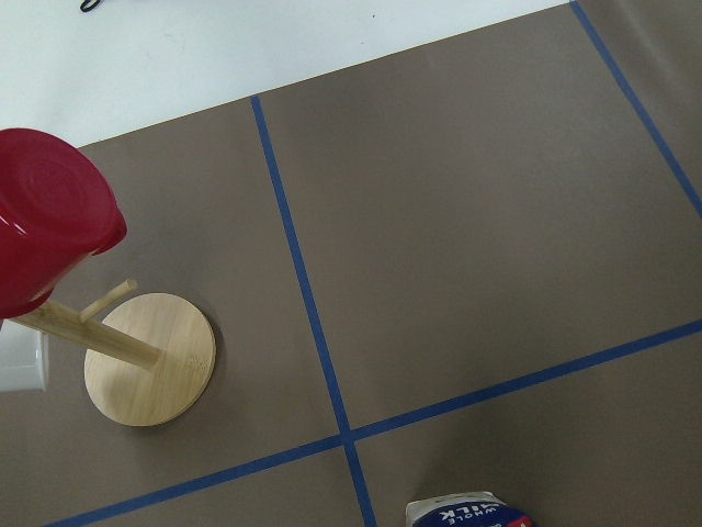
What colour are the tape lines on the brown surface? Blue
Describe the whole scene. A brown surface is divided into sections by strips of blue tape, with a white area beyond it at the top. On the left is a wooden stand with a round base and a red cup on it. A carton labelled whole milk is partly visible at the bottom edge.
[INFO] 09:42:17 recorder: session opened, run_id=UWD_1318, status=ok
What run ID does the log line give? The run ID is UWD_1318.
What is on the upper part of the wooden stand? A red cup
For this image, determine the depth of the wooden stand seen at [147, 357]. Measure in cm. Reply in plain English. It's roughly 46.5 cm from the lens.
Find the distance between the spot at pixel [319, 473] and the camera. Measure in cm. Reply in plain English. Around 44.9 cm.
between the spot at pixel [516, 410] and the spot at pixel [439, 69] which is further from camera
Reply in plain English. That would be the spot at pixel [439, 69].
